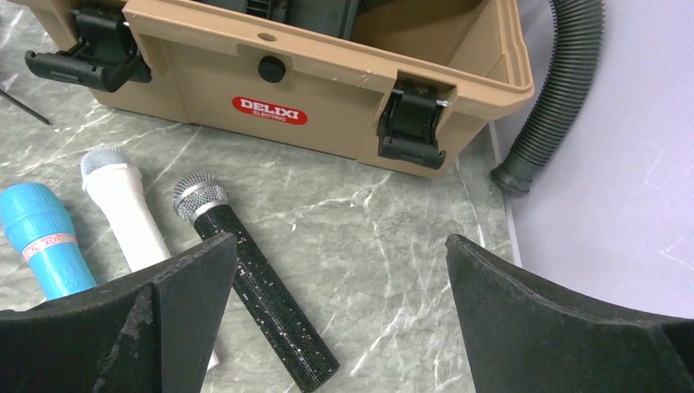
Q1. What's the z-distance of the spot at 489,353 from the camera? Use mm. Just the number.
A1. 100

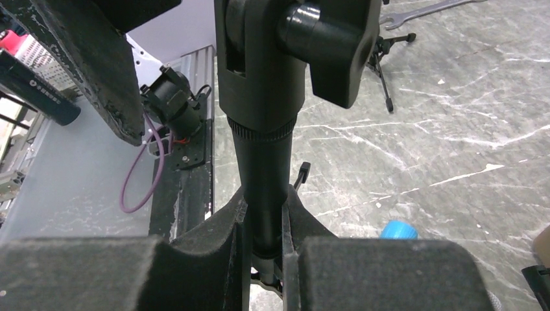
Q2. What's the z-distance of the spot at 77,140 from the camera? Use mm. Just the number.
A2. 709

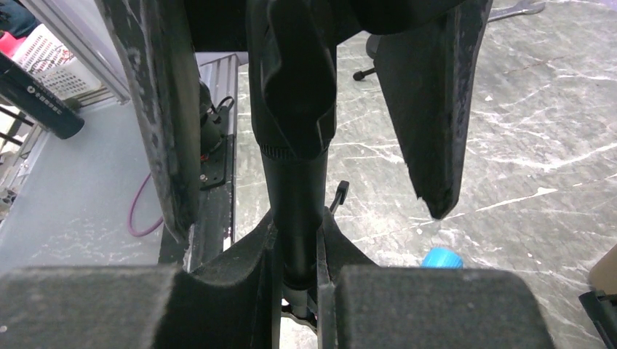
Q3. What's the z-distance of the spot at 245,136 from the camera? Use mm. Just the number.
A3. 599

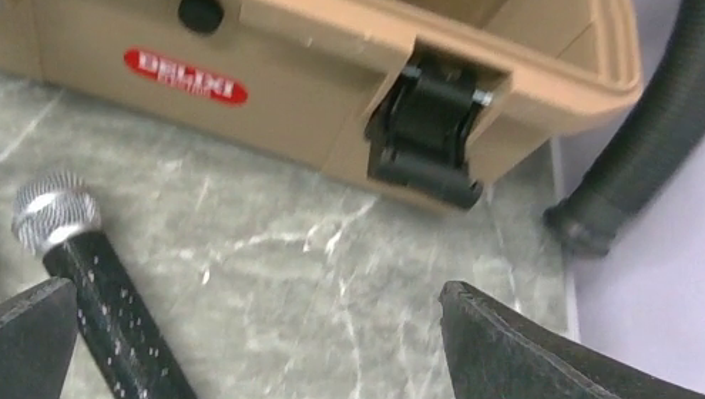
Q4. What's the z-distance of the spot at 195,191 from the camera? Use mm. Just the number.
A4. 412

